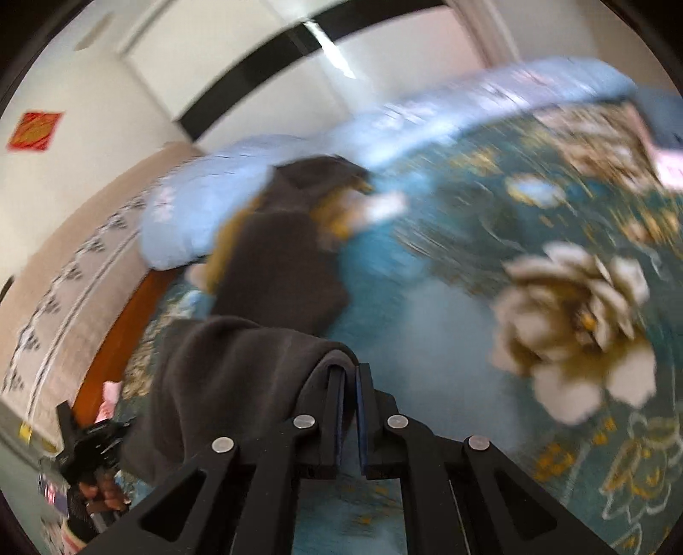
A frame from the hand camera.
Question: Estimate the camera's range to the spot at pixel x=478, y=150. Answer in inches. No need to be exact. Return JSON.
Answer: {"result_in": 15}

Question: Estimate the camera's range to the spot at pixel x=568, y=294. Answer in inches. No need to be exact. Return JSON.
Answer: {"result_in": 6}

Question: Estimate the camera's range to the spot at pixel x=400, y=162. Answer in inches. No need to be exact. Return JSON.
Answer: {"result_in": 20}

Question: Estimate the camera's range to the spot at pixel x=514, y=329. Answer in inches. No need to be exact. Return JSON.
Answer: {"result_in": 7}

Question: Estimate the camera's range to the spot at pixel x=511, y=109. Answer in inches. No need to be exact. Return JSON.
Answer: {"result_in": 15}

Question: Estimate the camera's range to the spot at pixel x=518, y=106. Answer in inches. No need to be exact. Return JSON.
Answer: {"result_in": 15}

